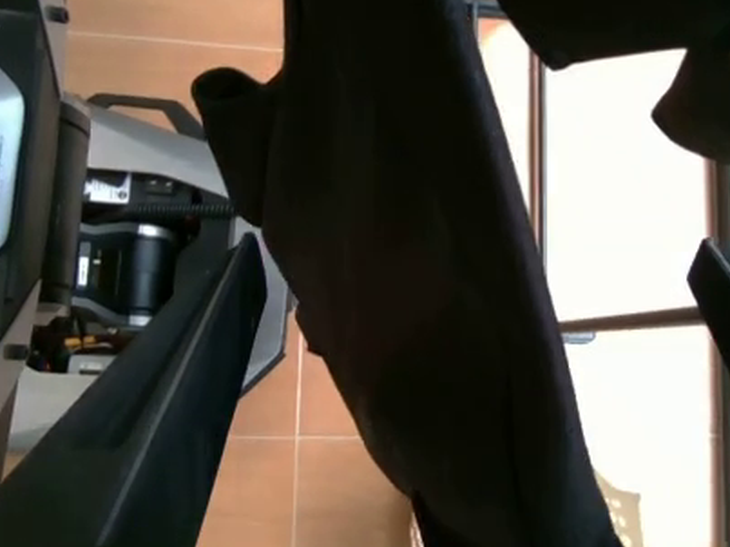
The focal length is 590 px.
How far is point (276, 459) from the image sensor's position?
3.895 ft

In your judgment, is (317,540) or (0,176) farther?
(317,540)

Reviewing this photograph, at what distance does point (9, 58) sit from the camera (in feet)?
1.263

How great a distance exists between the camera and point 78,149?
47.1cm

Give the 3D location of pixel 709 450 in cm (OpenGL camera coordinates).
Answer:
(75.9, -39.2, -120.3)

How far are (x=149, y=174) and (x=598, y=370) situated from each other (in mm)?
956

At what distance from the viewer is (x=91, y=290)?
1.008 m

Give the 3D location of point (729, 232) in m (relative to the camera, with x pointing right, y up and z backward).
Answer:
(0.804, 0.092, -1.213)

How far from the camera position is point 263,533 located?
1.173 meters

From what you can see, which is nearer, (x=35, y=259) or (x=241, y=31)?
(x=35, y=259)

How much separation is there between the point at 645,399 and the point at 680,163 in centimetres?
53.9

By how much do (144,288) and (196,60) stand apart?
492mm

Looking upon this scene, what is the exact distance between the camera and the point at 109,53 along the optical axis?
3.941ft

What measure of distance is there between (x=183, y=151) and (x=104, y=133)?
12.2 cm

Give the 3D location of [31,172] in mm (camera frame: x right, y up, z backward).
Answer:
(-208, 63, -391)

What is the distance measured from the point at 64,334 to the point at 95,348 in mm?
61

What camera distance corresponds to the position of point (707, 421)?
120.8 centimetres

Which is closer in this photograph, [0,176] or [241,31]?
[0,176]

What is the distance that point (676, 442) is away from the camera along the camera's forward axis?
1.202 metres

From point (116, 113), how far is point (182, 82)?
9.20 inches

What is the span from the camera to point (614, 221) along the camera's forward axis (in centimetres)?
124.7
